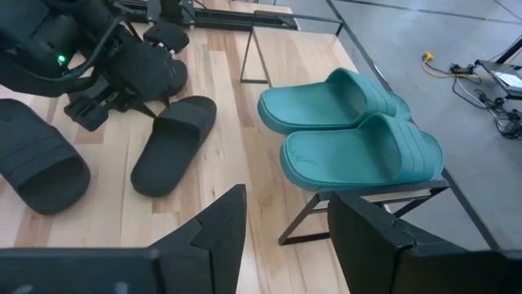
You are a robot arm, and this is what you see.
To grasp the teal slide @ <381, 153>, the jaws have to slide right.
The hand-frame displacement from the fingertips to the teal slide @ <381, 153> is 15.4 cm right, 8.1 cm down and 24.3 cm forward.
